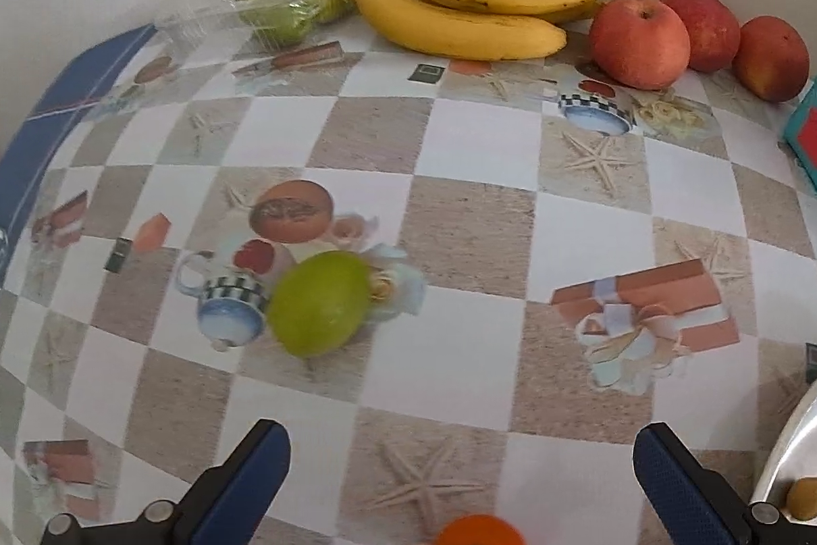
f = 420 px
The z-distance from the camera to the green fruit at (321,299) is 16 cm.
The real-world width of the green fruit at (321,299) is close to 5 cm.
